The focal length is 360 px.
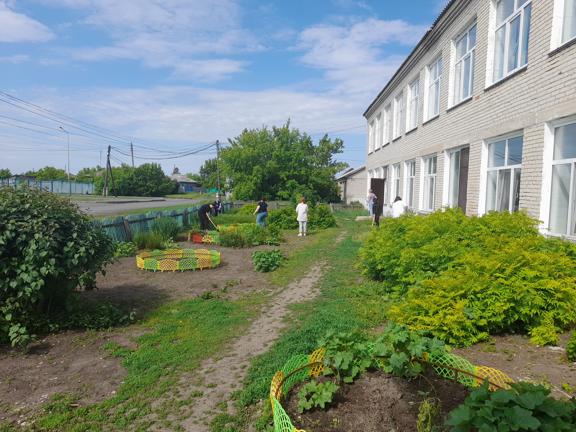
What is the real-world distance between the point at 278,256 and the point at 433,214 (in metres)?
4.07

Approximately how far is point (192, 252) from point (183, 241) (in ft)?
12.4

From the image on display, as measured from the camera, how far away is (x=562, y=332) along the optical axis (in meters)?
4.21

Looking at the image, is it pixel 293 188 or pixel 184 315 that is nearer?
pixel 184 315

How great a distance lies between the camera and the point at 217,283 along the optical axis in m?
7.70

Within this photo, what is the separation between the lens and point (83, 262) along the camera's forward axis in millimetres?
4727

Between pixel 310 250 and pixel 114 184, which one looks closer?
pixel 310 250

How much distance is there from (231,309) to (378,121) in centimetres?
1967

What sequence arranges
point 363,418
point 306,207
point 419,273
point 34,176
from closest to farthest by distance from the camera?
point 363,418 < point 419,273 < point 306,207 < point 34,176

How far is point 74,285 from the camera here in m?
4.84

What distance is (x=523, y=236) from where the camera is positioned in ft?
17.8

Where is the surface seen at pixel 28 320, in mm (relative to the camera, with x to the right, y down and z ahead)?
(-3255, 1305, 4574)

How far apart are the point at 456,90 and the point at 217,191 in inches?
1390

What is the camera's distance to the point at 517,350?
13.0ft

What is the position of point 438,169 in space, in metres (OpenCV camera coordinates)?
(5.07, -1.57, 12.24)

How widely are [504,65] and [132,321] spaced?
9.41m

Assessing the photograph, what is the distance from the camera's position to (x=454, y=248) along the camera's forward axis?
17.8 feet

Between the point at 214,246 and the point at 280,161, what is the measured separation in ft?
56.8

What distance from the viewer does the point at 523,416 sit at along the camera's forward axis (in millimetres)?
1921

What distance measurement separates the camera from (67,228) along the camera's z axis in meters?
4.95

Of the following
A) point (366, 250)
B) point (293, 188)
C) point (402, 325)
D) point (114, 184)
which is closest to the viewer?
point (402, 325)

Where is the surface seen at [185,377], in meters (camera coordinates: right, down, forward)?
(-1.06, 1.67, 3.76)

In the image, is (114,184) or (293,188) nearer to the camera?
(293,188)
